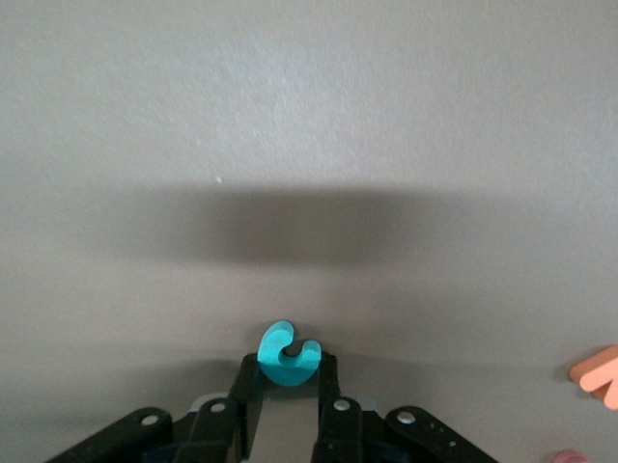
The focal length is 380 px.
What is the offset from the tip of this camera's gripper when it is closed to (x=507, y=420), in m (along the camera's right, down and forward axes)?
(0.098, 0.020, 0.002)

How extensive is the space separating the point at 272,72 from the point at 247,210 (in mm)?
52

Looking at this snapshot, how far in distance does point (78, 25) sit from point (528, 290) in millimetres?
201

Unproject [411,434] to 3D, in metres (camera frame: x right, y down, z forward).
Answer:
(0.027, 0.054, 0.102)

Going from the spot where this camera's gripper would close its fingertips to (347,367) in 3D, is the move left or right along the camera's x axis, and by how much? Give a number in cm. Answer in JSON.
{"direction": "right", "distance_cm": 2.5}

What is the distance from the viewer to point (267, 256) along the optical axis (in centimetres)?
15.0

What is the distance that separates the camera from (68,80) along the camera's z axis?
13.6cm

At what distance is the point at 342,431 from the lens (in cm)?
10.2

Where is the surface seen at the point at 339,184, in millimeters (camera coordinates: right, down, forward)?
(11, -20, 145)

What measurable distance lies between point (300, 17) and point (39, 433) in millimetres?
202

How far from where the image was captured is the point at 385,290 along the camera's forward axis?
0.154 m

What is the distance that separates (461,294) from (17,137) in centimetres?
18.3

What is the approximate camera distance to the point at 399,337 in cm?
15.7

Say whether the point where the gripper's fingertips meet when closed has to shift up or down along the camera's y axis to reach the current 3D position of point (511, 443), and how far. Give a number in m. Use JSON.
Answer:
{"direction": "down", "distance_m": 0.032}

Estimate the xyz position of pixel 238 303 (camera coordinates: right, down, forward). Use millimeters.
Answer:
(-30, 28, 153)

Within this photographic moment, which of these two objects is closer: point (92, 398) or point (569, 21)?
point (569, 21)

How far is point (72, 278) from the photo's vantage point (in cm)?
14.9

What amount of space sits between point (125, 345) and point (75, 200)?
0.204ft

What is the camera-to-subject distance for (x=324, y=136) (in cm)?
14.2

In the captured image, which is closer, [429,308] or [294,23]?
[294,23]

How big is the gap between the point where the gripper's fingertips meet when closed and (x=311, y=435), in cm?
2.9

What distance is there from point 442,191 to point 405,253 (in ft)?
0.093

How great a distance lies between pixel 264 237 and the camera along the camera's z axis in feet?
0.487

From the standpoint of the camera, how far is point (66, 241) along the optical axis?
5.78 inches
